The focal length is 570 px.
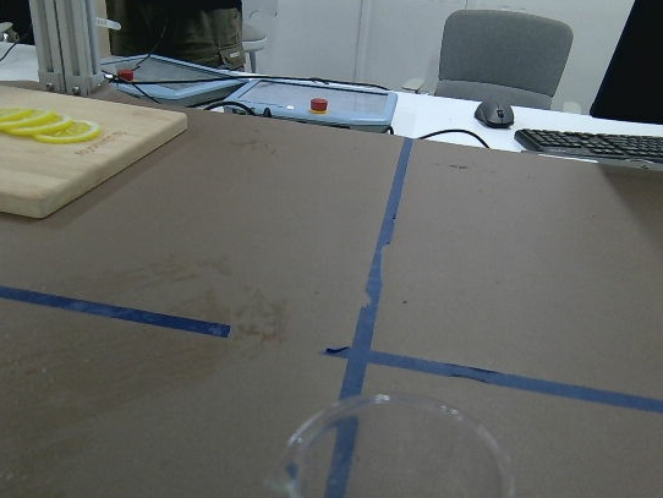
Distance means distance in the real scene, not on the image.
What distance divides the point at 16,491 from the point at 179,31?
156.4 centimetres

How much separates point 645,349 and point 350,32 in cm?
230.0

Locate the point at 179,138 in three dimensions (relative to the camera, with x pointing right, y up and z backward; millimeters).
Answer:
(-154, 111, -575)

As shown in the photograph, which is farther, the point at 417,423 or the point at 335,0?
the point at 335,0

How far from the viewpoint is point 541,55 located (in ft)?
6.315

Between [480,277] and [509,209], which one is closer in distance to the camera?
[480,277]

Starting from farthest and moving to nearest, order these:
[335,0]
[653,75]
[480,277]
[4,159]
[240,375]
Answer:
[335,0]
[653,75]
[4,159]
[480,277]
[240,375]

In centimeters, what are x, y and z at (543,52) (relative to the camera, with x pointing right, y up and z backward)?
(72.4, 67.2, -191.8)

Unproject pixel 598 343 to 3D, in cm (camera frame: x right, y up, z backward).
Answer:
(15.6, -5.5, -32.6)

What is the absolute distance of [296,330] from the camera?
31.4 centimetres

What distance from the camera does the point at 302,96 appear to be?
3.468 feet

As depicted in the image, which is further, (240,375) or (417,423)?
(240,375)

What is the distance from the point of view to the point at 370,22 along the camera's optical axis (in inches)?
93.49

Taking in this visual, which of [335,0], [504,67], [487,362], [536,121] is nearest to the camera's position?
[487,362]

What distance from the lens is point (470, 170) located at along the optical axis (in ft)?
1.856

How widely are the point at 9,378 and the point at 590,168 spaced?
1.863ft

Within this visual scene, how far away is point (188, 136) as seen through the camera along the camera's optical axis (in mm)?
581

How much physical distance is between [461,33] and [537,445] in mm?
1958

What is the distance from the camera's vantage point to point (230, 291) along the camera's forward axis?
0.342 metres

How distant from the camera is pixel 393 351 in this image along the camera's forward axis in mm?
304

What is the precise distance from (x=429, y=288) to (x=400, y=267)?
0.094 feet

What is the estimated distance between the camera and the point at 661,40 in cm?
61.0

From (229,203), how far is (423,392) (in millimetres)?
239
